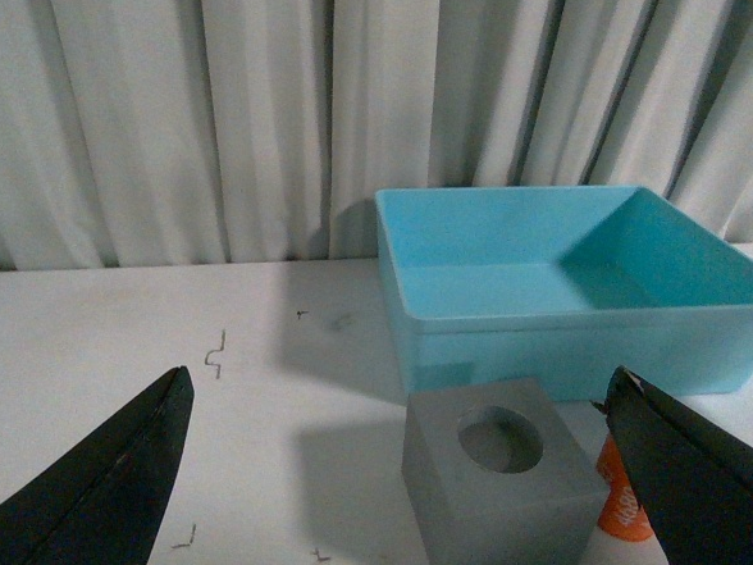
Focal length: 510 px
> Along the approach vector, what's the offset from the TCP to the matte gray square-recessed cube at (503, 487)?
0.101 m.
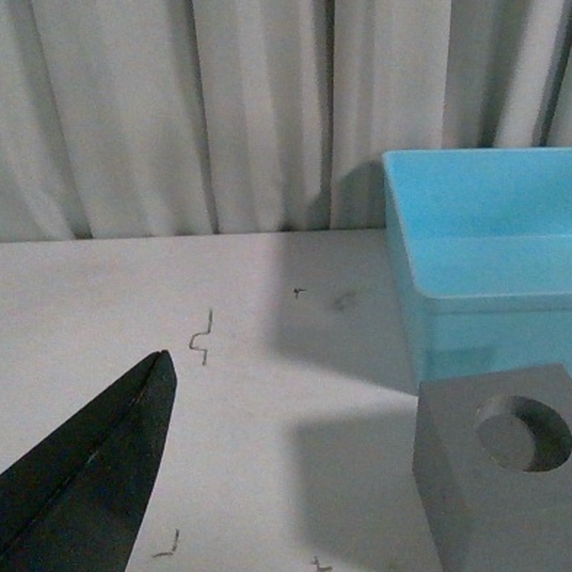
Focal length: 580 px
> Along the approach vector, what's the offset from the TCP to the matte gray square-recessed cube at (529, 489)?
0.101 m.
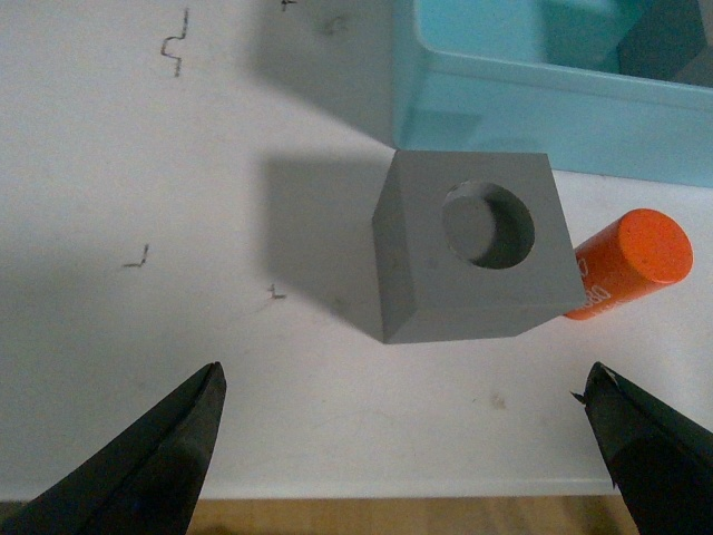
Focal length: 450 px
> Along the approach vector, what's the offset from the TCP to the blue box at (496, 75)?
0.195 m.
